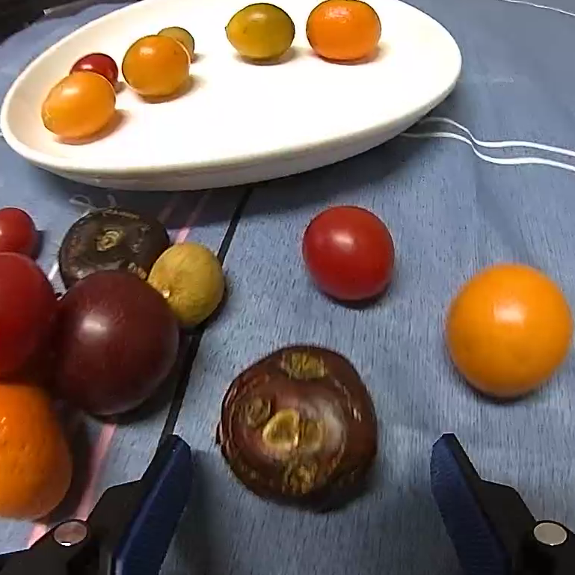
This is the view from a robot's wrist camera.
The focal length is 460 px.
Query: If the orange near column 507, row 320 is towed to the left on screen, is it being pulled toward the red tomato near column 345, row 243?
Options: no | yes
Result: yes
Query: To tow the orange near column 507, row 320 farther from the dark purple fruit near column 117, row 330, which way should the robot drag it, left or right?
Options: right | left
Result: right
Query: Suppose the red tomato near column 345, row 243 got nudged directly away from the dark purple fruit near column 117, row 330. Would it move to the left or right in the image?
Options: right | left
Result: right
